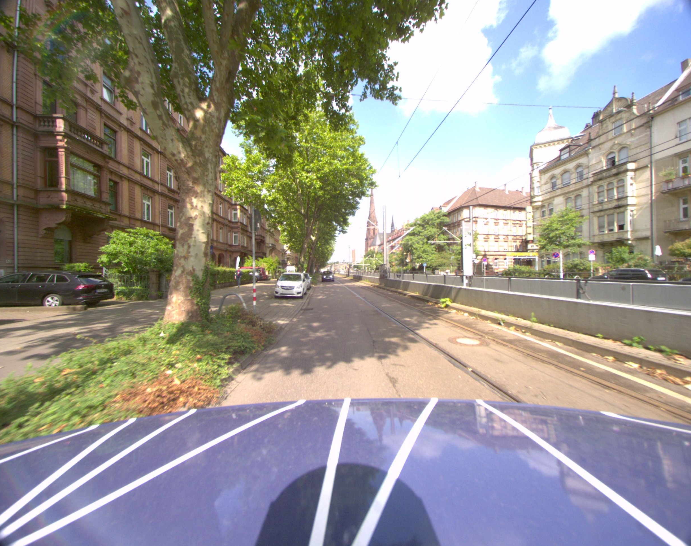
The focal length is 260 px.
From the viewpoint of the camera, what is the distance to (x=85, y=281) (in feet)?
34.0

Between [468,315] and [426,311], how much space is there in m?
1.95

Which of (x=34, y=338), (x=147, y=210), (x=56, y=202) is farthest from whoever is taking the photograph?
(x=147, y=210)

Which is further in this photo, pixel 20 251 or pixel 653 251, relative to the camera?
pixel 653 251

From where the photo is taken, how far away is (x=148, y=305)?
1197 cm

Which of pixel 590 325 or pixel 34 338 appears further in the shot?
pixel 34 338

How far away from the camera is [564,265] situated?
2758 centimetres

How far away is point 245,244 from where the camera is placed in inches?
1757

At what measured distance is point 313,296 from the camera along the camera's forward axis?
17330mm

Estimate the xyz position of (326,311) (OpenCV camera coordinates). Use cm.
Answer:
(-79, 160, 1092)

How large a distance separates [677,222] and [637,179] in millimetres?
5682

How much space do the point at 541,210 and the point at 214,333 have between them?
46.4 meters

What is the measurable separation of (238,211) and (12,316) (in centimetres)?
3442

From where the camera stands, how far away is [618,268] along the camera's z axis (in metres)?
25.7

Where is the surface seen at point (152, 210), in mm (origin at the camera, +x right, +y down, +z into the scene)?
(-16499, -5310, 22134)

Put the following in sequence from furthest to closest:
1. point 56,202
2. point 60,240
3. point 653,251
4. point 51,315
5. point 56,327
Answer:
1. point 653,251
2. point 60,240
3. point 56,202
4. point 51,315
5. point 56,327

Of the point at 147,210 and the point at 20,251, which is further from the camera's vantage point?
the point at 147,210

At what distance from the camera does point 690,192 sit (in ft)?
72.7

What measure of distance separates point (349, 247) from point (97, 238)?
39274 millimetres

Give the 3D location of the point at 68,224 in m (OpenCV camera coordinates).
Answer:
(-14.37, -2.51, 13.46)

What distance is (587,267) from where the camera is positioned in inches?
1007

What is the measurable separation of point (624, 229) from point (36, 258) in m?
46.5

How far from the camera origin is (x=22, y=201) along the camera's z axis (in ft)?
40.7
